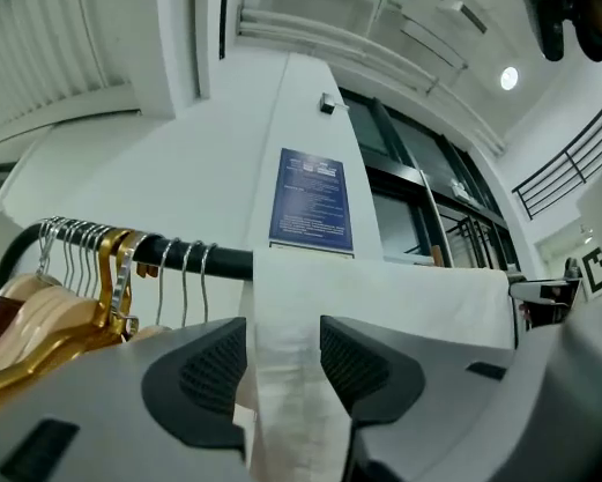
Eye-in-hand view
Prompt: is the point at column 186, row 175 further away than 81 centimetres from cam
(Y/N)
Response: N

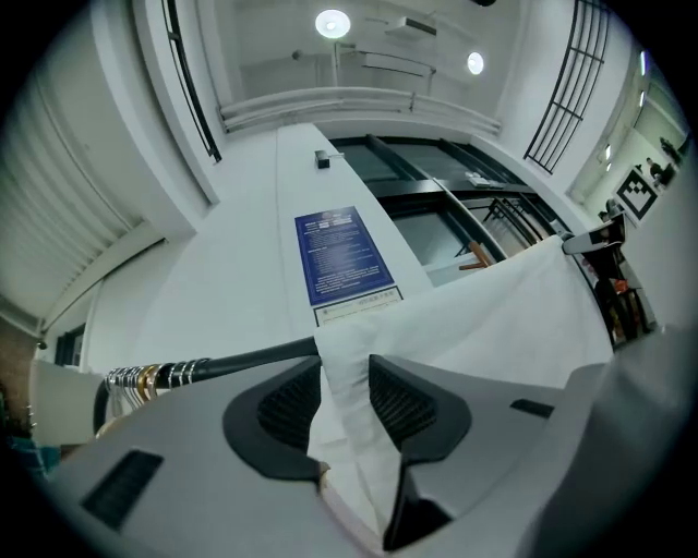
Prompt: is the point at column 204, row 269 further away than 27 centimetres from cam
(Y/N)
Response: Y

